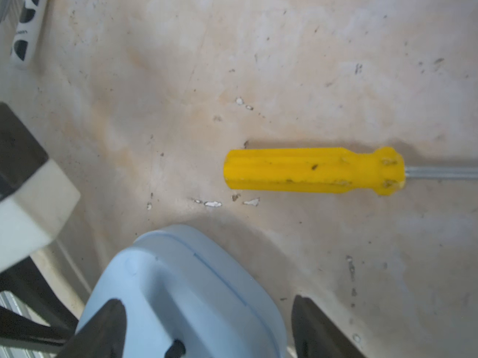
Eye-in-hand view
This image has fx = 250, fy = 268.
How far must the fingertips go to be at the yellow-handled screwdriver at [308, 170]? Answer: 61 millimeters
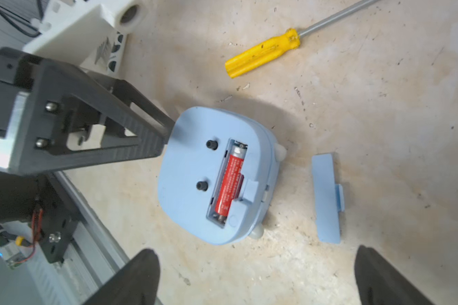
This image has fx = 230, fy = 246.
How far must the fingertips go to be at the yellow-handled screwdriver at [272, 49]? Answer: 143 millimeters
